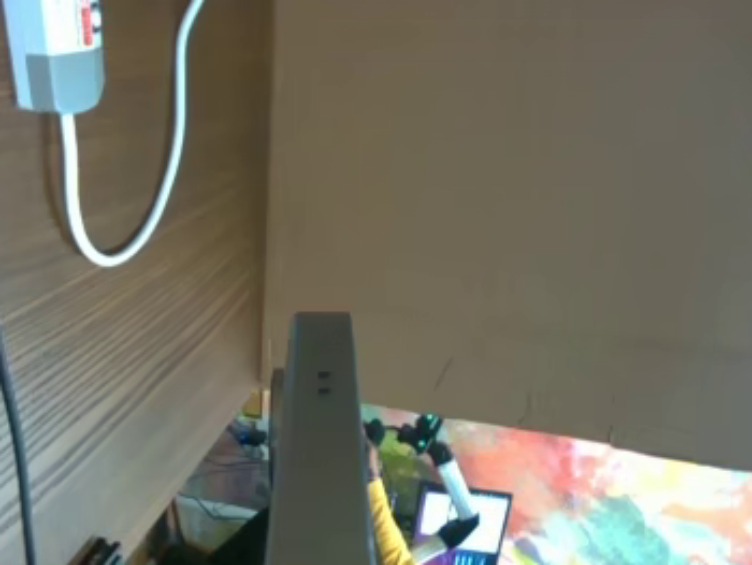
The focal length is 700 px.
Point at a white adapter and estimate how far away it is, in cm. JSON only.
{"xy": [52, 11], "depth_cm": 35.7}
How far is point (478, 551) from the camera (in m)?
2.70
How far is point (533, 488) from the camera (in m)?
2.60
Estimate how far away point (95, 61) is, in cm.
39.7
